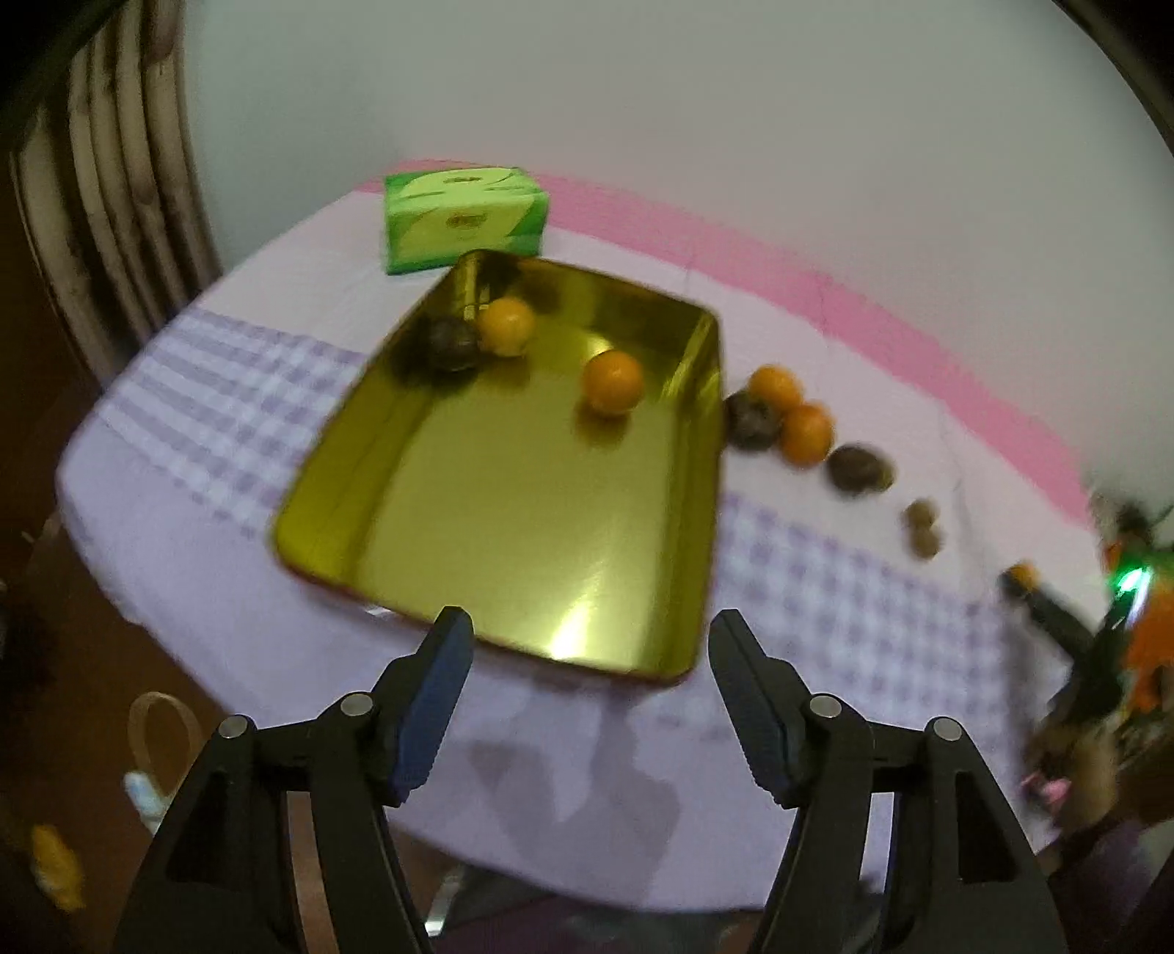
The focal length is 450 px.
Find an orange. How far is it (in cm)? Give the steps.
Position in the image: (613, 376)
Opposite edges: (613, 350), (613, 415)
Size in the image = 415 - 350 = 65 px
Real size ≈ 3.8 cm
Distance = focal length * real size / size in the image = 450 * 3.8 / 65 = 26.3 cm
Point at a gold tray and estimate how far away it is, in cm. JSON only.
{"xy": [478, 492], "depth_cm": 22.5}
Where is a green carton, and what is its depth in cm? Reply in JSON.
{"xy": [450, 213], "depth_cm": 28.2}
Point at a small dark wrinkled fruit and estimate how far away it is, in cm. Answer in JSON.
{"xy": [858, 468], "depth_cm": 26.0}
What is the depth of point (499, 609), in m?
0.197
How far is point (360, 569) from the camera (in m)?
0.192
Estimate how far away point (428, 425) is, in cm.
24.0
